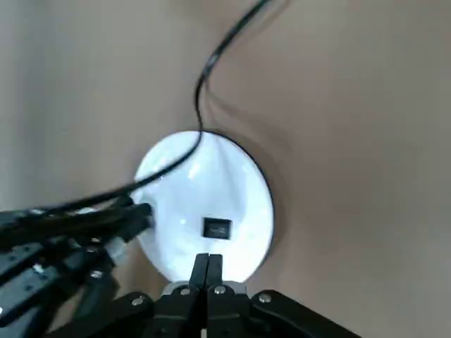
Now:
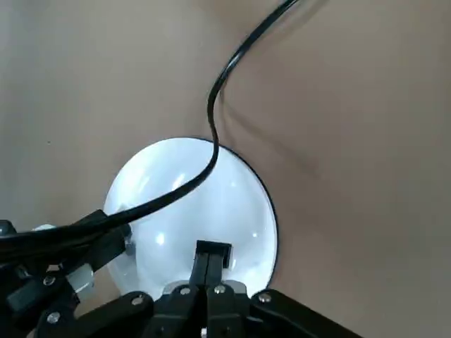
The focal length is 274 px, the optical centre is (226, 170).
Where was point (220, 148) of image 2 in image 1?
[207, 133]
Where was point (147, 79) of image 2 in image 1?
[145, 74]
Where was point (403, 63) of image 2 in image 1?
[349, 58]
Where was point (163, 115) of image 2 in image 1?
[160, 104]
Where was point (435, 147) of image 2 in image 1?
[372, 126]
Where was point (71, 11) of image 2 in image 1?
[75, 12]
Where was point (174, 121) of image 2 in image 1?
[169, 109]
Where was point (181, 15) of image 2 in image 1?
[170, 16]
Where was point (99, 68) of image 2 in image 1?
[103, 64]
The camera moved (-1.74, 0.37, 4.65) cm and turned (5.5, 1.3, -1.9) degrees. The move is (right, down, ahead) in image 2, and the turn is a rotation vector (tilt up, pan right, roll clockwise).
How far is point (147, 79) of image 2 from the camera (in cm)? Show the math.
In image 1: (145, 74)
Lens distortion: small
Corrected for the turn = (145, 74) rotated by (-5.5, -1.3, 1.9) degrees = (143, 99)
Disparity in y = 99 − 79 = 20 px
Pixels from centre = 99 − 170 = -71 px
Depth = (focal length × move down − pixels from centre × move ahead) / disparity = (274 × 0.37 − (-71) × 4.65) / 20 = (101.38 − (-330.15)) / 20 = 431.53 / 20 = 21.6 cm
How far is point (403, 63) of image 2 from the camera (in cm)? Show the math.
In image 1: (349, 58)
Lens distortion: small
Corrected for the turn = (349, 58) rotated by (-5.5, -1.3, 1.9) degrees = (341, 92)
Disparity in x = 341 − 403 = -62 px
Pixels from centre = 341 − 226 = 115 px
Depth = (focal length × move right − pixels from centre × move ahead) / disparity = (274 × (-1.74) − 115 × 4.65) / (-62) = (-476.76 − 534.75) / (-62) = -1011.51 / (-62) = 16.3 cm
